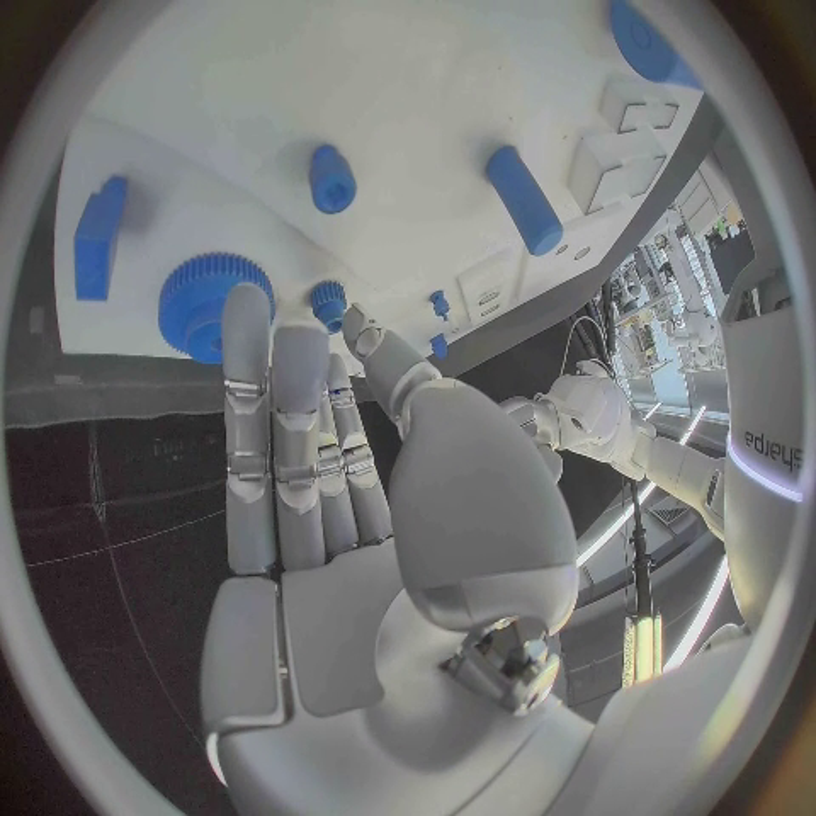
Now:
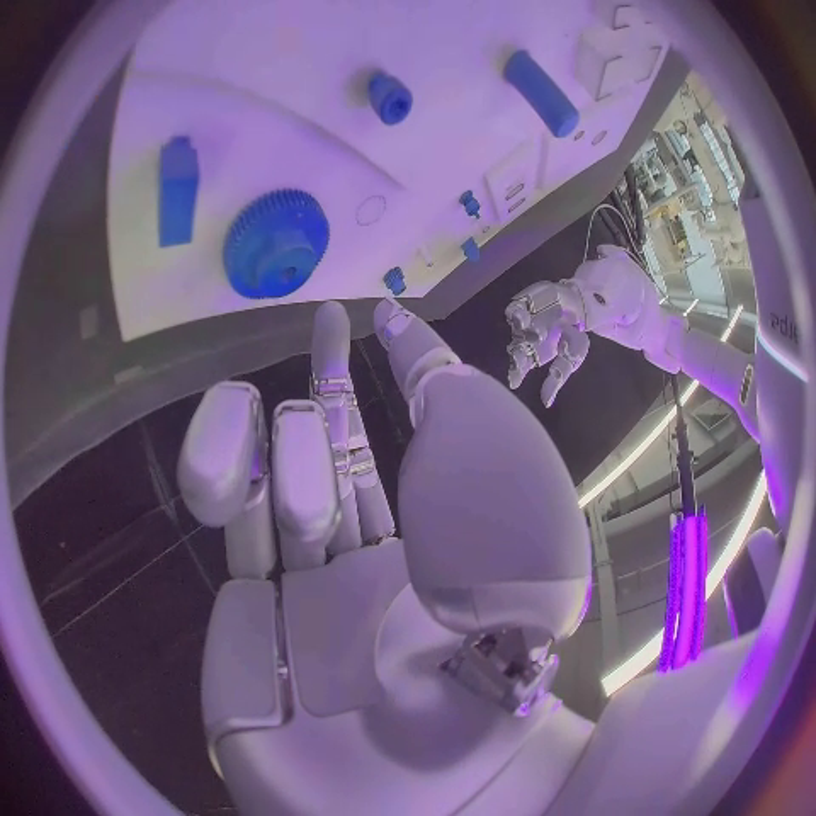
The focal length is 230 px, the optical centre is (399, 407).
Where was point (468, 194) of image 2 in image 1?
[438, 294]
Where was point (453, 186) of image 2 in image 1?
[419, 283]
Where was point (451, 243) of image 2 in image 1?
[417, 337]
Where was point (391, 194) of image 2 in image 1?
[348, 280]
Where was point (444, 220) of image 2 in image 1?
[409, 314]
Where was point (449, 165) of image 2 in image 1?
[416, 261]
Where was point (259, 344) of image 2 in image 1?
[201, 392]
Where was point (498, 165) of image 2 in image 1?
[473, 269]
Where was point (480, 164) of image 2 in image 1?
[452, 264]
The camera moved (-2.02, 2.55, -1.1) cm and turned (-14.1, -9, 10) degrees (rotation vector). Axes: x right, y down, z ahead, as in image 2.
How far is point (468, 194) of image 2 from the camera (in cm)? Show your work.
In image 1: (438, 294)
Lens distortion: too large to triangulate
Depth: about 16.7 cm
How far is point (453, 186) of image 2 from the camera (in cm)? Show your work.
In image 1: (419, 283)
Lens distortion: too large to triangulate
Depth: about 15.1 cm
